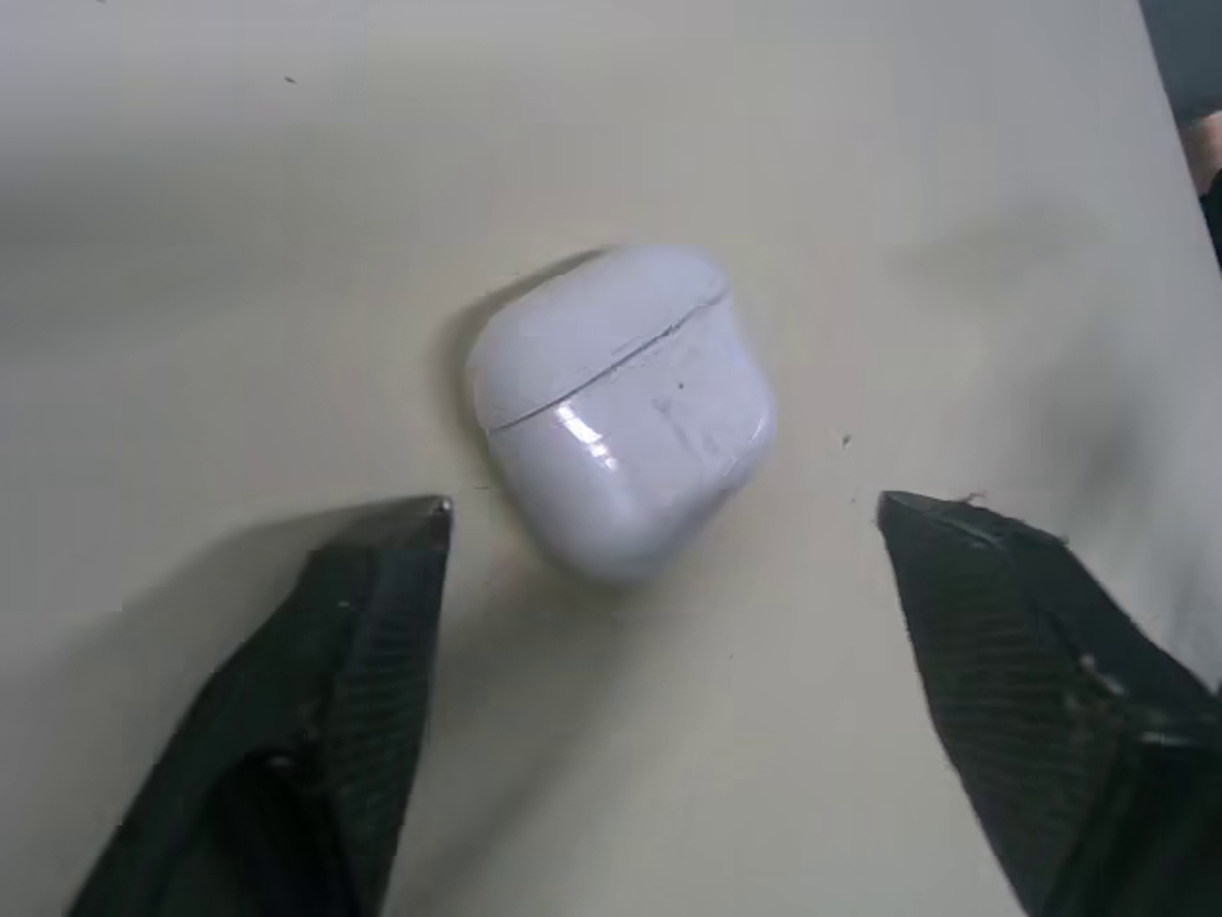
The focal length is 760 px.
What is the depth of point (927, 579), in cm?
9.0
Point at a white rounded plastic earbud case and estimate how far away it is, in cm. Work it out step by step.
Location: (625, 411)
Edges: (562, 276), (694, 530)
Span in pixels = sqrt((694 - 562)**2 + (530 - 276)**2) = 286 px
Actual span ~ 4.4 cm
Distance from the camera = focal length * actual span / span in pixels = 760 * 4.4 / 286 = 11.7 cm
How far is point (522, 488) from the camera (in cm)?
11.0
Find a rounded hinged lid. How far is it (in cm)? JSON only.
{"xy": [604, 310], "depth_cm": 11.1}
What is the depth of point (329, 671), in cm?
6.2
